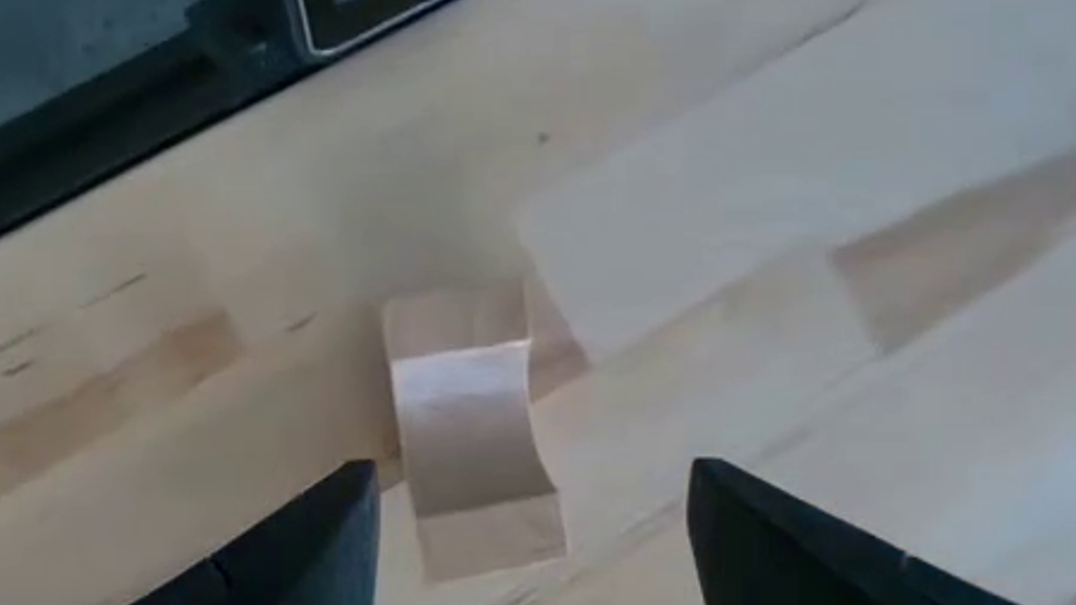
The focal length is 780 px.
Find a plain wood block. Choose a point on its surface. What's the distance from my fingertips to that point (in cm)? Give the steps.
Where the fingertips would meet: at (543, 490), depth ≈ 10.9 cm
Plain wood block: at (472, 424), depth ≈ 16.9 cm
Forward = object depth - fingertip depth = 16.9 - 10.9 = 6.0 cm
Right of the fingertips ≈ -1.0 cm
Down from the fingertips ≈ -0.4 cm
Total distance = sqrt(forward^2 + right^2 + down^2) = sqrt(6.0^2 + (-1.0)^2 + (-0.4)^2) = 6.1 cm
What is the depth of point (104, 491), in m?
0.176
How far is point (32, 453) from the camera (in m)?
0.174
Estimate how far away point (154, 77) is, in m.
0.179
